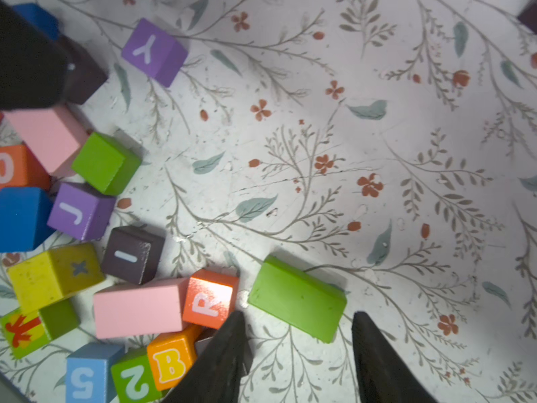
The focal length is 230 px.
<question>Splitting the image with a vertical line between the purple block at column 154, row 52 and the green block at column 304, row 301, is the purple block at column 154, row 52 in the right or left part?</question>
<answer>left</answer>
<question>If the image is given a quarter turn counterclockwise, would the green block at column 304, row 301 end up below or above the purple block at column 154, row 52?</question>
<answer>above</answer>
